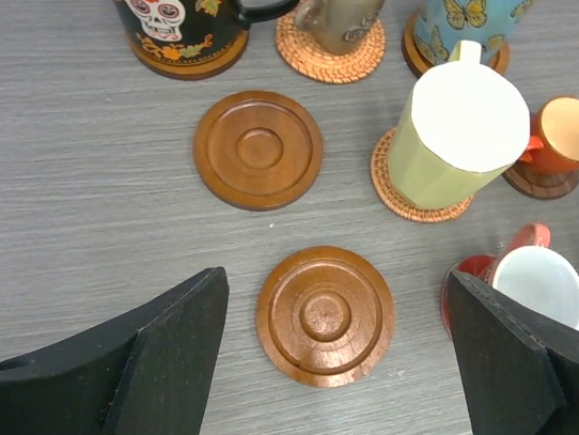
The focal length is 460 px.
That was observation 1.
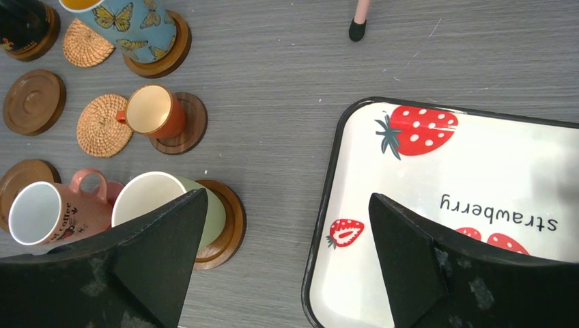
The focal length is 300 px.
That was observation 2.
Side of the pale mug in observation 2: left.
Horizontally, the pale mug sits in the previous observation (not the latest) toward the right.
